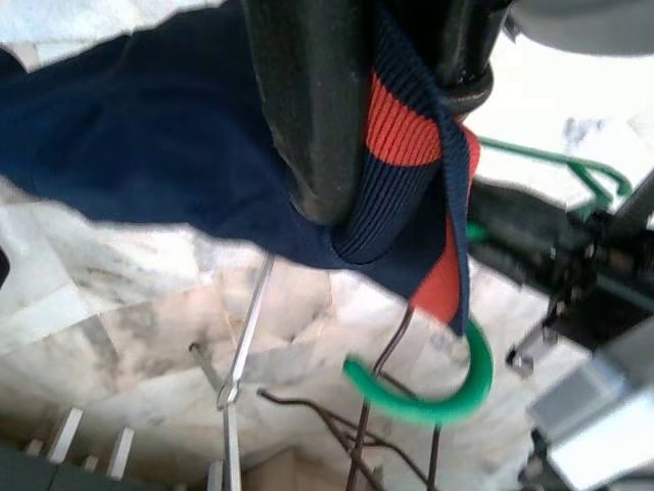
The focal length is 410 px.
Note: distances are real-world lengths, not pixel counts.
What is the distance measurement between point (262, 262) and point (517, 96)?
706mm

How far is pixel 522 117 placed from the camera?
92.6 centimetres

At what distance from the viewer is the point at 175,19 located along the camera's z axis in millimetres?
163

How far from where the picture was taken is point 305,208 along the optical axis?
79 mm

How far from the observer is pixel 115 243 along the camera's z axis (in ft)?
3.083

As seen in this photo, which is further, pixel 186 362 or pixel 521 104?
pixel 186 362

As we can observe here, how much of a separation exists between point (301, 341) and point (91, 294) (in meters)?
0.581

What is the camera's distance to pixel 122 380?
1.214 metres

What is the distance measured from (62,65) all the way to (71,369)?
1.229m

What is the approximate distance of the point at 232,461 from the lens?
835 millimetres

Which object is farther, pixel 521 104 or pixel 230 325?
pixel 230 325

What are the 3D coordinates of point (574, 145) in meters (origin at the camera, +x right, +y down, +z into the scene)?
(0.602, -0.259, 0.984)

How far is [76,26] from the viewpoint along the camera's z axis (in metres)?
0.691

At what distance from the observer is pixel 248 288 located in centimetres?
107.4

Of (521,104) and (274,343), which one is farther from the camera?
(274,343)

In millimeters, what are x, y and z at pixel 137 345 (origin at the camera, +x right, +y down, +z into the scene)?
(-534, 261, 1135)

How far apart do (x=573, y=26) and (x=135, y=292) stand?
102.2cm

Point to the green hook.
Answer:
[433, 409]
